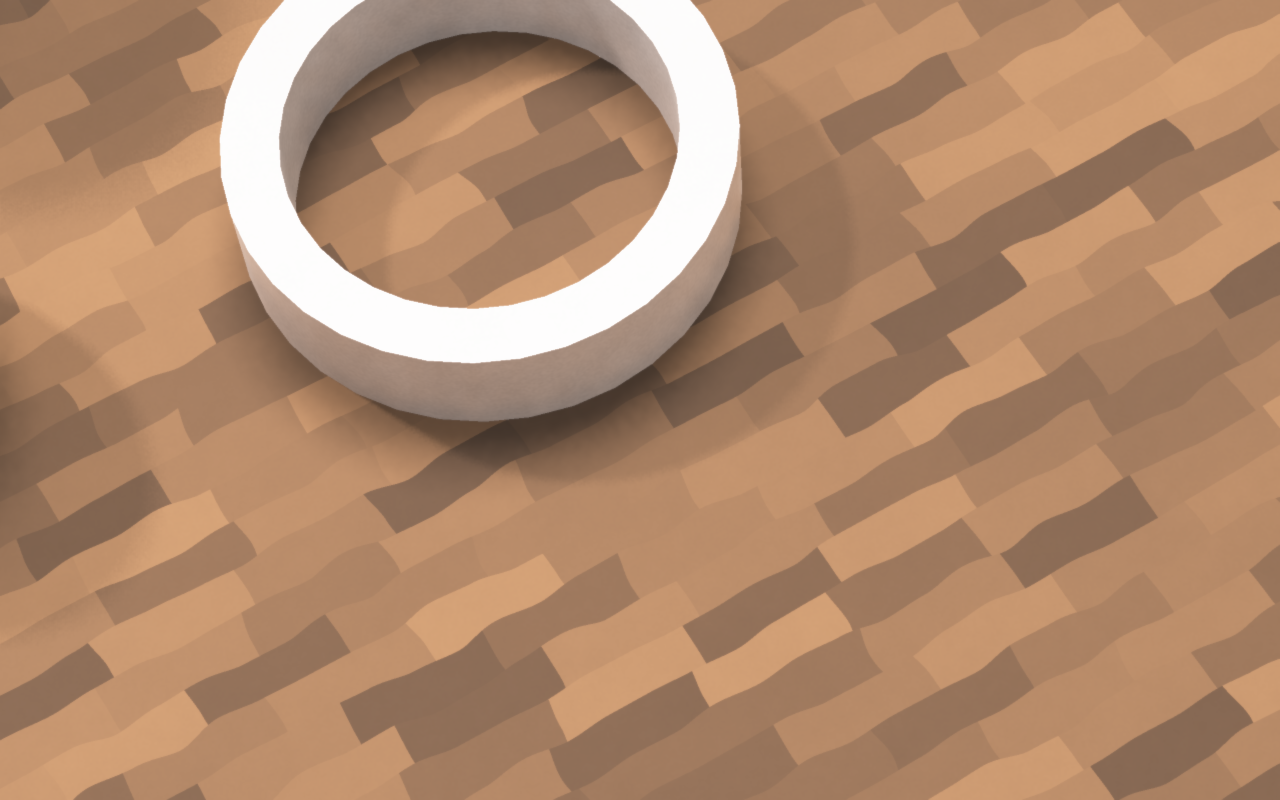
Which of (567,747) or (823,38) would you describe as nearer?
(567,747)

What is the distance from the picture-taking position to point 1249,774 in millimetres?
625

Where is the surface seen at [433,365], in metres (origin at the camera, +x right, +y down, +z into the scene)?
(-0.038, -0.006, 0.645)

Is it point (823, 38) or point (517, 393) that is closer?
point (517, 393)

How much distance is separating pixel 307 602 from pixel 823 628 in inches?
3.74

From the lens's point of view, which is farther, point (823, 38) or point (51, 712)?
point (823, 38)

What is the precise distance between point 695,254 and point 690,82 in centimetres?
3.7

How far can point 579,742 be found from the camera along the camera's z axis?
0.63m

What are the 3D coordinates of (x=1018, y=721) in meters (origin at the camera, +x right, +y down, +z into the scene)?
(0.068, 0.058, 0.631)

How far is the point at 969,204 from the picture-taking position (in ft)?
2.23

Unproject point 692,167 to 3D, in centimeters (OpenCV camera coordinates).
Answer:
(1.0, -4.3, 65.9)

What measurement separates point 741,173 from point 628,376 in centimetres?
5.0

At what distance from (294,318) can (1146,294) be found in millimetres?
161

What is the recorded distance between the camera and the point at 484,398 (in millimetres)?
655

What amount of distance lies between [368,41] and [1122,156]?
149 mm

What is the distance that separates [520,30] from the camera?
702 mm

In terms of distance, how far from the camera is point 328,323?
2.124ft

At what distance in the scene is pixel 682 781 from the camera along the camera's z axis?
0.63 meters

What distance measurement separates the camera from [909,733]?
63.1cm

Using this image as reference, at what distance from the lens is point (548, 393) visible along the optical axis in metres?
0.66

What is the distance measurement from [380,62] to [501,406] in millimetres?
84
